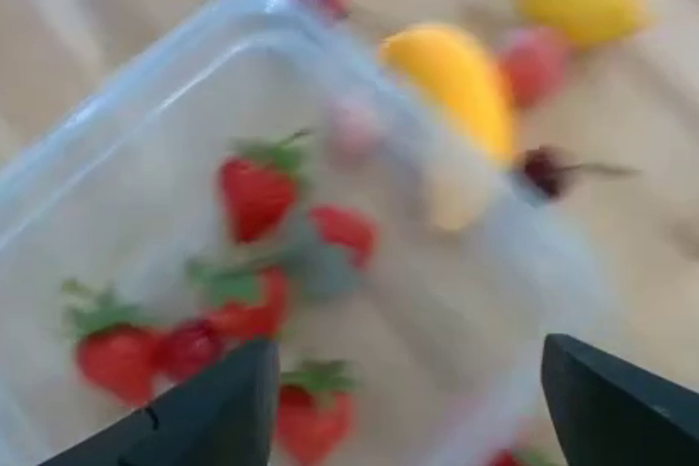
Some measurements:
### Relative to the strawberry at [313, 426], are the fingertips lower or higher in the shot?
higher

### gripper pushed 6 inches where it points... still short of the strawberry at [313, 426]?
no

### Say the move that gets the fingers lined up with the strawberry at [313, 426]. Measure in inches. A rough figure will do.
left by 1 inch, down by 3 inches

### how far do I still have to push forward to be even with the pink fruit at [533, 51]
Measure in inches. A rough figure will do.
6 inches

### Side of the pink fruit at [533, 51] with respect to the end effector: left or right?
right

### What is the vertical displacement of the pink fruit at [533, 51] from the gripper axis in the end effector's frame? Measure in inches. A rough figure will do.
up by 2 inches

